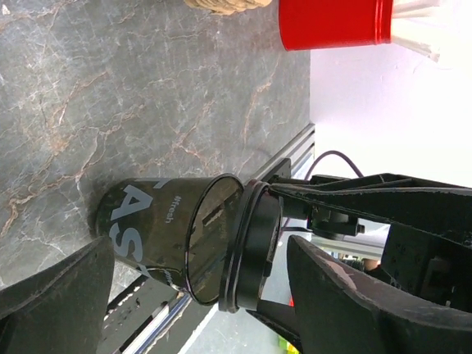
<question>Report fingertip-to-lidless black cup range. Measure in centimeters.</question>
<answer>Roughly 6.8 cm</answer>
